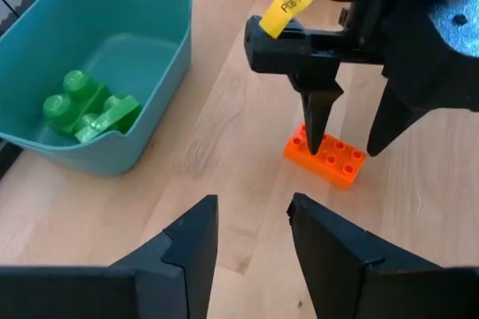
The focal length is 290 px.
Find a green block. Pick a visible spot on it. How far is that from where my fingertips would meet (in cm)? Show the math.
Where the fingertips would meet: at (256, 212), depth ~ 11.0 cm
Green block: at (68, 105), depth ~ 26.6 cm
Ahead = object depth - fingertip depth = 26.6 - 11.0 = 15.6 cm
Right of the fingertips ~ -16.0 cm
Down from the fingertips ~ -7.2 cm
Straight-line distance = sqrt(ahead**2 + right**2 + down**2) = sqrt(15.6**2 + (-16.0)**2 + (-7.2)**2) = 23.5 cm
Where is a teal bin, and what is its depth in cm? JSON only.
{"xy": [119, 39], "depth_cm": 34.5}
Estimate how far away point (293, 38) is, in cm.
16.2
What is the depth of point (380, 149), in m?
0.23
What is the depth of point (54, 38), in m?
0.29
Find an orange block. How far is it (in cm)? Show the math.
Pixel: (336, 163)
Edge pixels: (290, 139), (357, 172)
Size in the image = sqrt((357 - 290)**2 + (172 - 139)**2) = 75 px
Actual size ~ 6.3 cm
Distance = focal length * actual size / size in the image = 290 * 6.3 / 75 = 24.4 cm
